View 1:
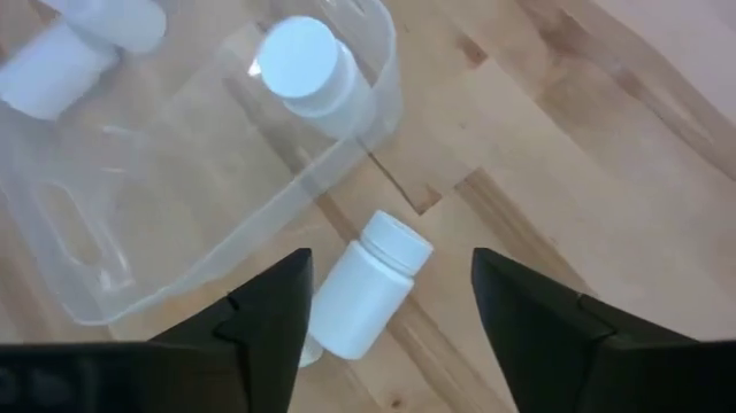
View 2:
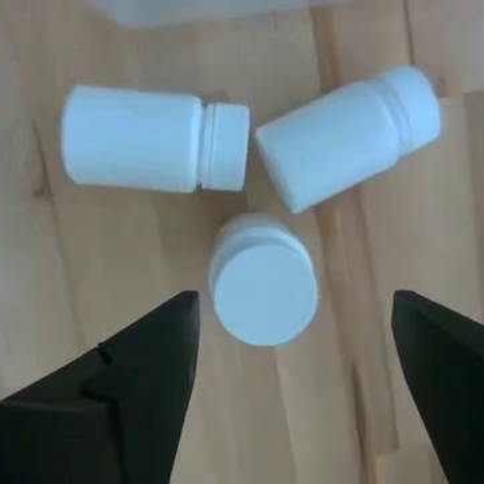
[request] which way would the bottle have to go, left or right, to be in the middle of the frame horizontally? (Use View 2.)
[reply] left
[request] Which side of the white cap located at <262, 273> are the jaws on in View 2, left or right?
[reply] right
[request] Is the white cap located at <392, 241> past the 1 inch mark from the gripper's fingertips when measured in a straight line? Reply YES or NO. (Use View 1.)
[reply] YES
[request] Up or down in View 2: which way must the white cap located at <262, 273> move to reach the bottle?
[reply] up
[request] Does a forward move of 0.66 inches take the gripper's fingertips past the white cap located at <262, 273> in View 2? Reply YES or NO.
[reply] NO
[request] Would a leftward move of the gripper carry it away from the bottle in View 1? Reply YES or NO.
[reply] NO
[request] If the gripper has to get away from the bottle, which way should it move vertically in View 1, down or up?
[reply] up
